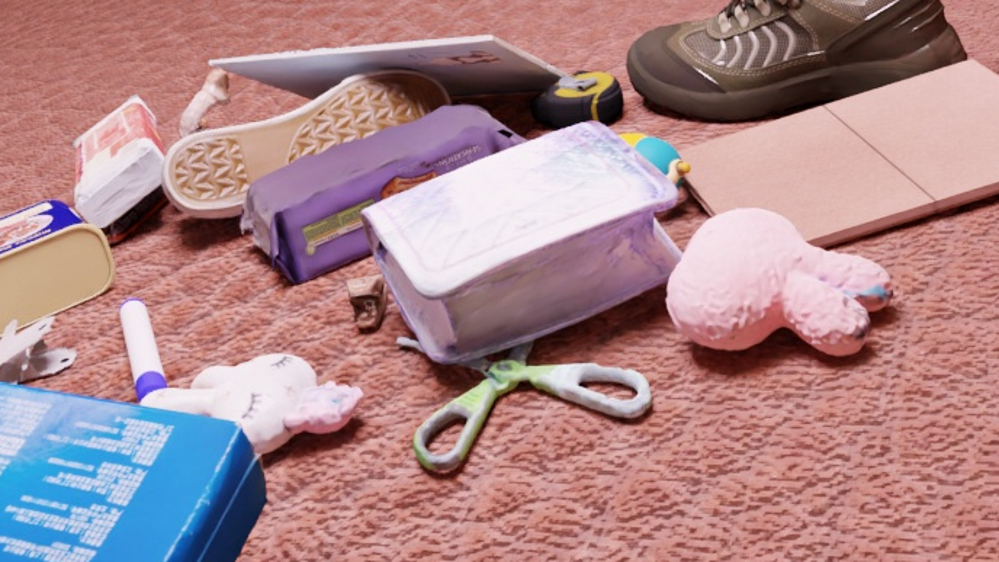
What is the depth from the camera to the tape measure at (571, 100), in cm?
102.6
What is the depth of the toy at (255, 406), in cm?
73.0
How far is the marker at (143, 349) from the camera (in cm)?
83.3
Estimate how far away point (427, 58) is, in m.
1.082
